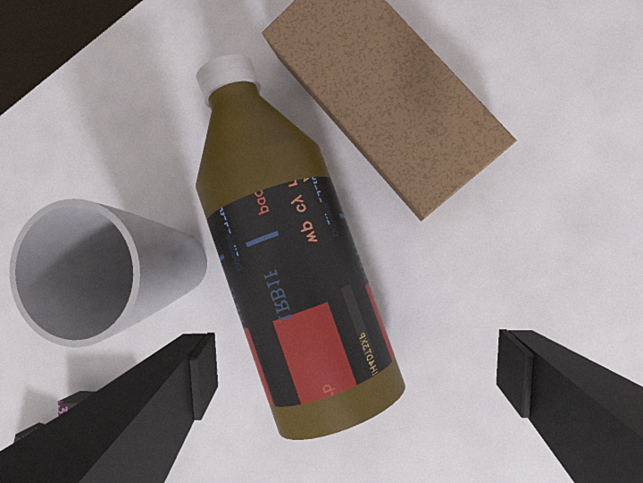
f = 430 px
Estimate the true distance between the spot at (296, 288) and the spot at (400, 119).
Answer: About 9.5 centimetres.
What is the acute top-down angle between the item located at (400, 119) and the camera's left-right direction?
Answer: About 50 degrees.
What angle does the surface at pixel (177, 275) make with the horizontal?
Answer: About 82 degrees.
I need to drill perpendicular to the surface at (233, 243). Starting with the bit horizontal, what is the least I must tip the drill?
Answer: About 63 degrees.
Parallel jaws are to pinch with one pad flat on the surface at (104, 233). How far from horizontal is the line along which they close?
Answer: About 8 degrees.
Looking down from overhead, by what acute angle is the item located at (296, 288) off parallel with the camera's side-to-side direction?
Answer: About 70 degrees.
